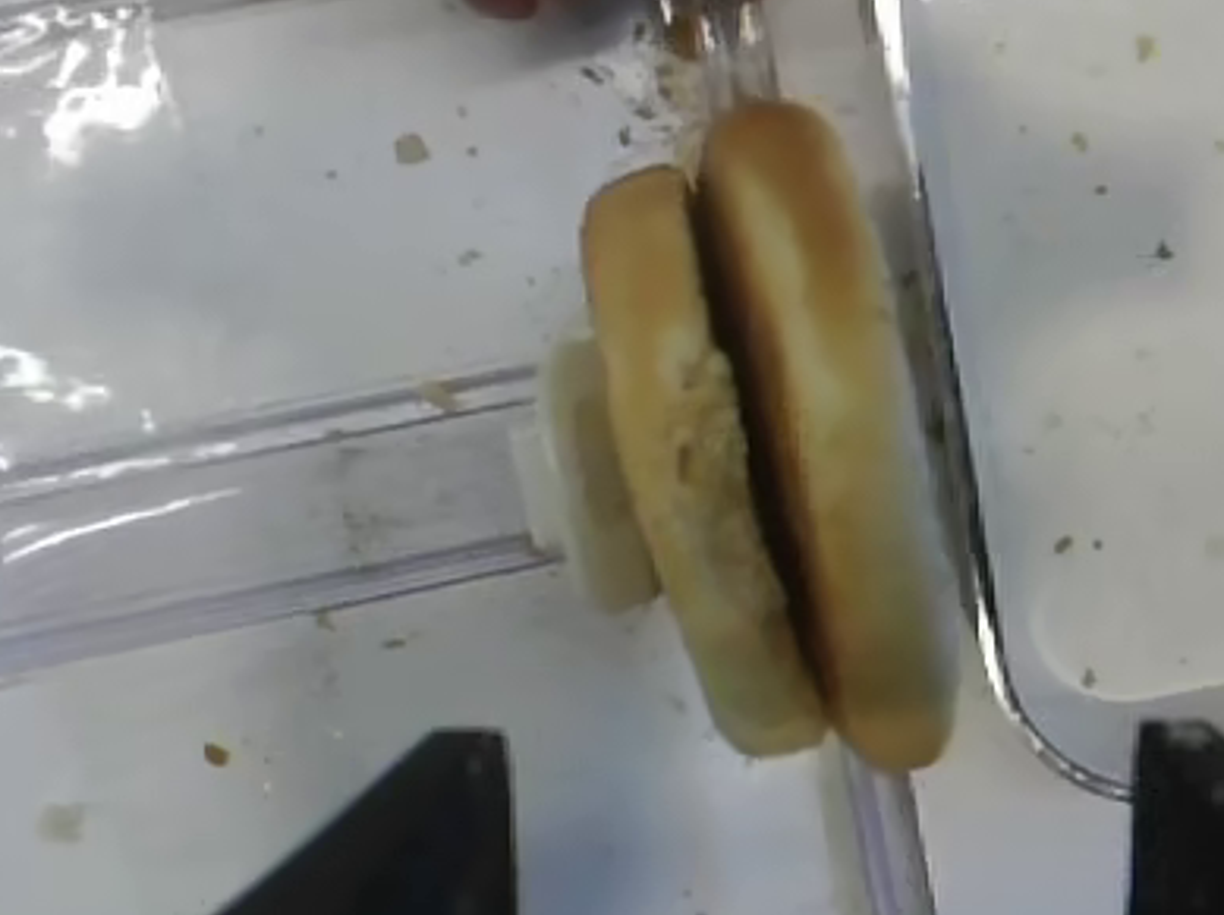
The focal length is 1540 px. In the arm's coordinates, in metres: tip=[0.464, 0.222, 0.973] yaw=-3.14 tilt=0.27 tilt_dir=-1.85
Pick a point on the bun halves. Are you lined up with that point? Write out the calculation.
Bun halves: pixel (769, 429)
Spot straight below the gripper: (771, 648)
Offset right in the image ≈ 0.000 m
Offset up in the image ≈ 0.028 m
Image right, in the arm's axes = (cos(yaw), sin(yaw)) = (cos(-3.14), sin(-3.14)) = (-1.000, -0.002)
Image up, in the arm's axes = (-sin(yaw), cos(yaw)) = (0.002, -1.000)
Move = offset right · image right + offset up · image up = 0.000 · (-1.000, -0.002) + 0.028 · (0.002, -1.000) = (0.000, -0.028) m
Goal = tip + move = (0.464, 0.222) + (0.000, -0.028) = (0.464, 0.194) m
Distance to move = √(0.000² + (-0.028)²) = 0.028 m
Lined up (within 0.02 m)? 0.028 ≥ 0.02, so no
